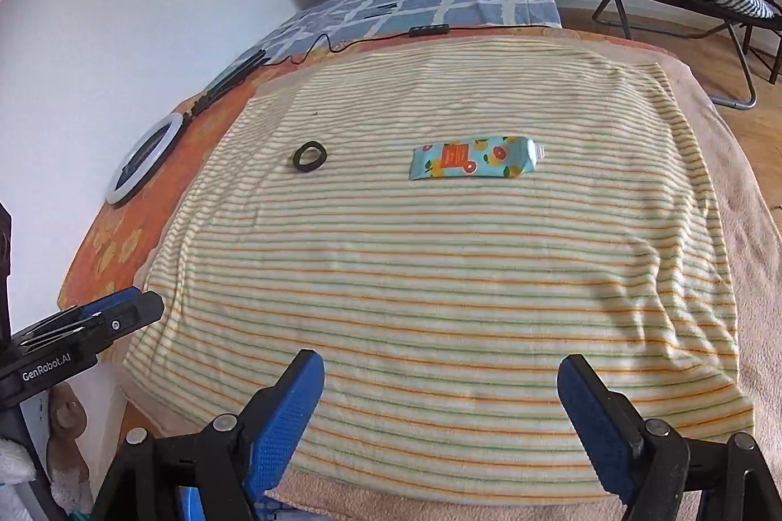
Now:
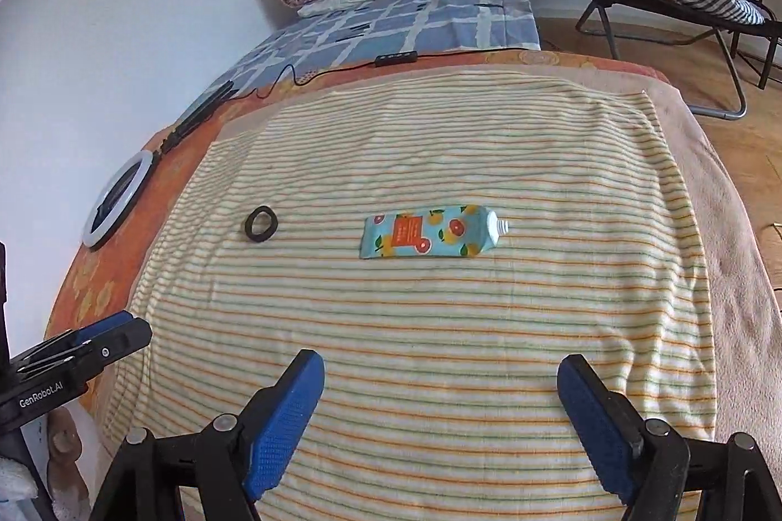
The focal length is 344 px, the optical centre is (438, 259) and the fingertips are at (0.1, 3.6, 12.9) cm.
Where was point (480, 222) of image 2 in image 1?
[520, 149]
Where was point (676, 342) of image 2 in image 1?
[695, 254]
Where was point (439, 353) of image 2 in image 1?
[488, 252]
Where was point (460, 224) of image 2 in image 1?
[502, 150]
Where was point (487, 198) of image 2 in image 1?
[524, 133]
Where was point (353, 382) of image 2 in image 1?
[404, 280]
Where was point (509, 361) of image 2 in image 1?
[552, 259]
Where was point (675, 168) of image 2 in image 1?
[685, 123]
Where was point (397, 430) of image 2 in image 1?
[450, 321]
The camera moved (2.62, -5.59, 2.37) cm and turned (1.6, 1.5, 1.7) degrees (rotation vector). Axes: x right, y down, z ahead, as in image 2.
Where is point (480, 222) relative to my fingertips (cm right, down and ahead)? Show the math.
Match in image 1: (520, 149)
Lens distortion: too large to triangulate
Depth by eye ≈ 23.3 cm
Right of the camera = (x - centre x) × depth / focal length = (480 - 438) × 23.3 / 344 = 2.8 cm
Down from the camera = (y - centre y) × depth / focal length = (222 - 259) × 23.3 / 344 = -2.5 cm
Offset = (right, down, depth) - fingertips = (2.8, -2.5, 23.3) - (0.1, 3.6, 12.9) = (2.7, -6.1, 10.4) cm
Between the fingers? no
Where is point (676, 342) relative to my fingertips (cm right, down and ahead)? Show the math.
Match in image 1: (695, 254)
Lens distortion: too large to triangulate
Depth by eye ≈ 17.4 cm
Right of the camera ≈ 15.0 cm
Down from the camera ≈ 5.2 cm
Offset = (right, down, depth) - fingertips = (15.0, 5.2, 17.4) - (0.1, 3.6, 12.9) = (14.9, 1.6, 4.5) cm
Between the fingers? no
